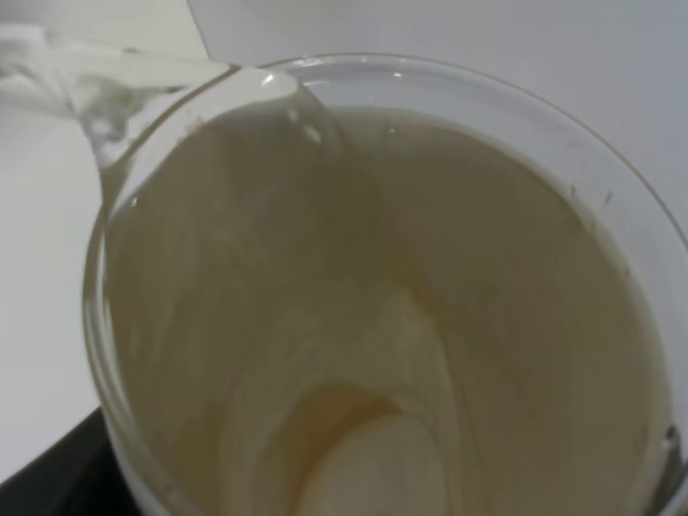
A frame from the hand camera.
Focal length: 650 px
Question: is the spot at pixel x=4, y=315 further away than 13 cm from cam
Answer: Yes.

